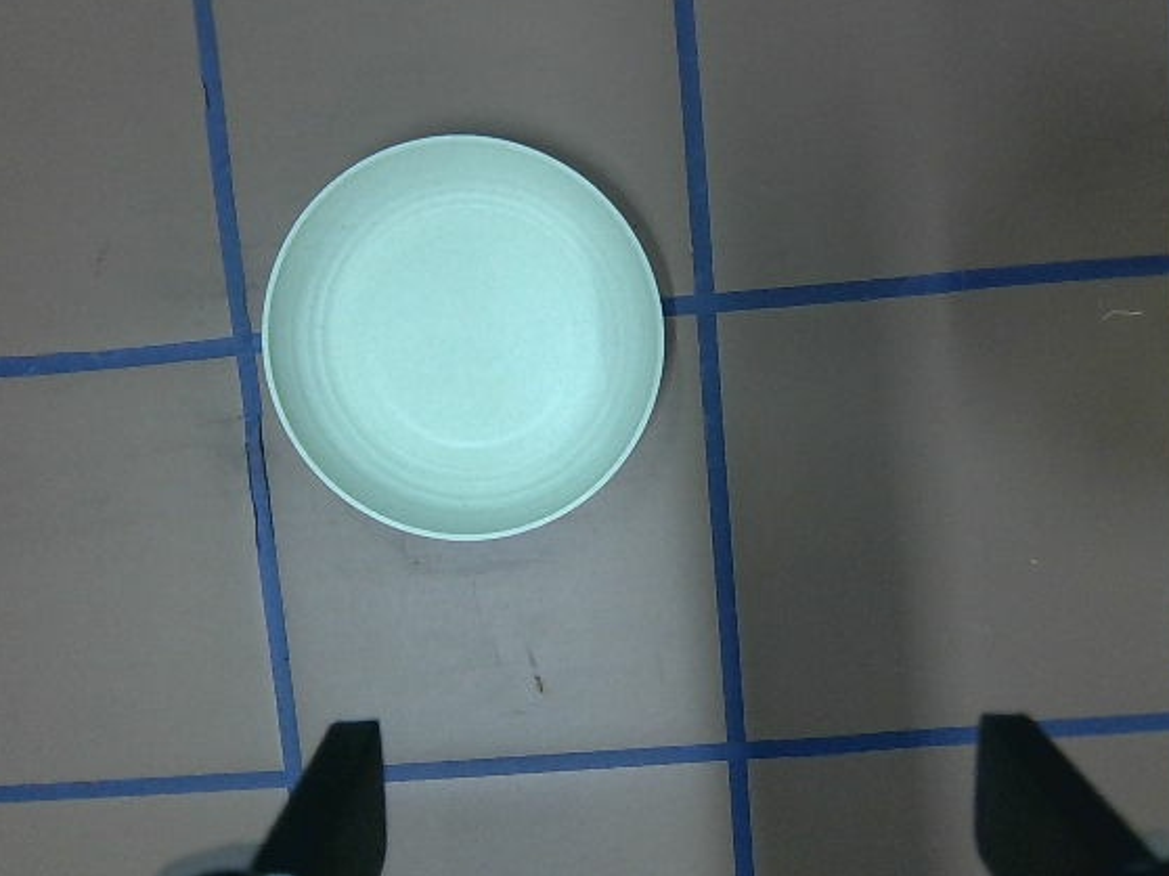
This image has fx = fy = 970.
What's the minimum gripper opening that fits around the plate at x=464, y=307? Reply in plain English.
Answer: It's about 7.9 inches across.
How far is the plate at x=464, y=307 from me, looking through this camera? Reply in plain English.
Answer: 19.7 inches, roughly.
